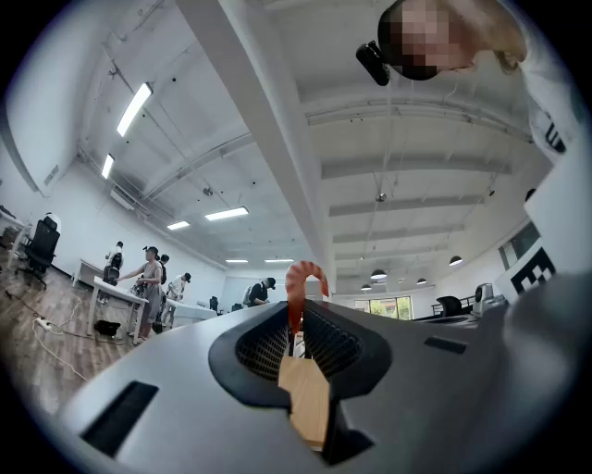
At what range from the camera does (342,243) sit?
5.21 m

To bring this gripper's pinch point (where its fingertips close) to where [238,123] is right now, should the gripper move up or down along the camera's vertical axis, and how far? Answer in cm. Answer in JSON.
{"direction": "up", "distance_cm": 192.4}

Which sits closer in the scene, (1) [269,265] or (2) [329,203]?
(2) [329,203]

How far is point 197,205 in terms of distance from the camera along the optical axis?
404.0 cm

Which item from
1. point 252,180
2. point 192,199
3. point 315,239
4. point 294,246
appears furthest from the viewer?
point 294,246

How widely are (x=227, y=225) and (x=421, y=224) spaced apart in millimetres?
7239

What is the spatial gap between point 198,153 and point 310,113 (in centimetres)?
230.2

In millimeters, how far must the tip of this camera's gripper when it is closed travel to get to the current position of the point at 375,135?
3057

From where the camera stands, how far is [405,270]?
20.901 feet

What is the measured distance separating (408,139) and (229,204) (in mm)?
4701

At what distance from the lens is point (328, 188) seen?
3312 mm

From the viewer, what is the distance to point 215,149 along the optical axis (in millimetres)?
2149

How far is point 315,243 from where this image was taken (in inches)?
93.49

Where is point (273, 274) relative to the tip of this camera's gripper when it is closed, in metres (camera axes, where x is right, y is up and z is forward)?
(-1.129, -1.943, 6.772)

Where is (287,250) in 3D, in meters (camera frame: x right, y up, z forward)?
(-0.388, -0.719, 6.526)

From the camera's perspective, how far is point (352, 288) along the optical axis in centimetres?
688.9

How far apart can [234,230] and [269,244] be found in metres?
1.68

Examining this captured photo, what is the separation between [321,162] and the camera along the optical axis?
2689mm

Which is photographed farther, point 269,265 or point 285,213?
point 269,265

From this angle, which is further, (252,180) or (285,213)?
(285,213)

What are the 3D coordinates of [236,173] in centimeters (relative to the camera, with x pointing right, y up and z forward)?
(-139.1, 145.3, 299.1)

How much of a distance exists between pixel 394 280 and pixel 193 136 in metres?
9.49

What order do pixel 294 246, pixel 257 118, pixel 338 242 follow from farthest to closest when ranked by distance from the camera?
pixel 294 246, pixel 338 242, pixel 257 118

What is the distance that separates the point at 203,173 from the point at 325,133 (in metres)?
2.96

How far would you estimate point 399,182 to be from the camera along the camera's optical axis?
2.85m

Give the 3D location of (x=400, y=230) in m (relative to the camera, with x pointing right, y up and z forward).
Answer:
(3.929, 0.191, 4.479)

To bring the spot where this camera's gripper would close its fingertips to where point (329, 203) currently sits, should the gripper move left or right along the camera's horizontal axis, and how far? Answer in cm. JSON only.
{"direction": "right", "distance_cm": 94.6}
